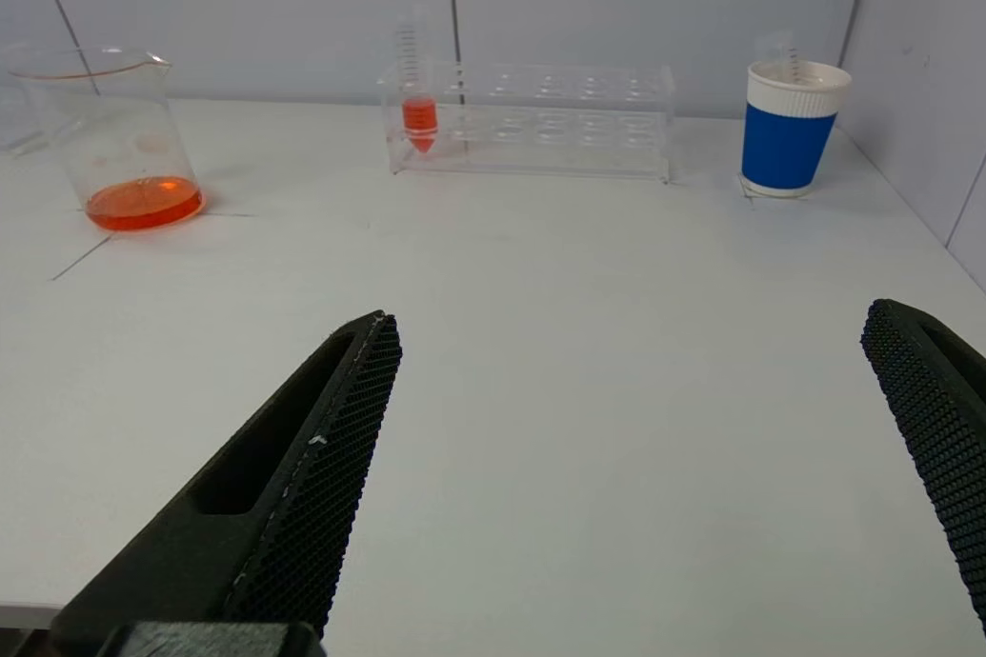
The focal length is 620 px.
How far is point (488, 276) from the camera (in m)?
0.400
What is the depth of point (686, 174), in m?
0.537
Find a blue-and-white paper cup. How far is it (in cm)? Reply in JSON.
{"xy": [793, 108], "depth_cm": 45.4}
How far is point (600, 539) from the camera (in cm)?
24.9
